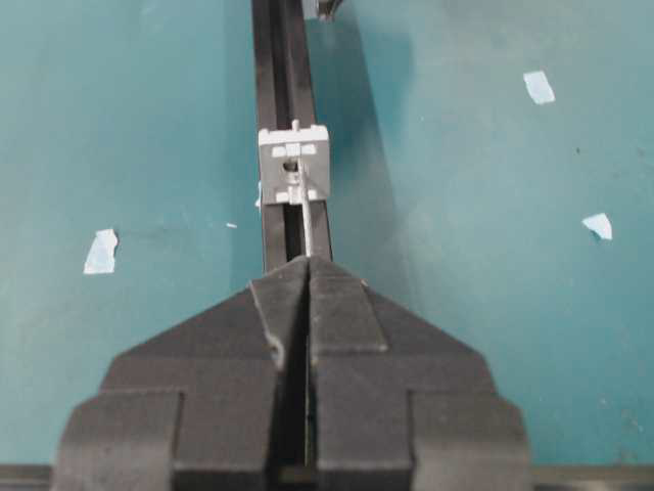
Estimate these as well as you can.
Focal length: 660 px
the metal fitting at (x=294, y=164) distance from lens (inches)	7.4
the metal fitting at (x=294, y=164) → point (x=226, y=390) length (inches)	4.7
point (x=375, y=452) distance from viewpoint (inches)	2.7
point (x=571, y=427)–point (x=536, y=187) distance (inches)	3.6
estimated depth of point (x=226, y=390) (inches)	3.0
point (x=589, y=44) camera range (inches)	11.6
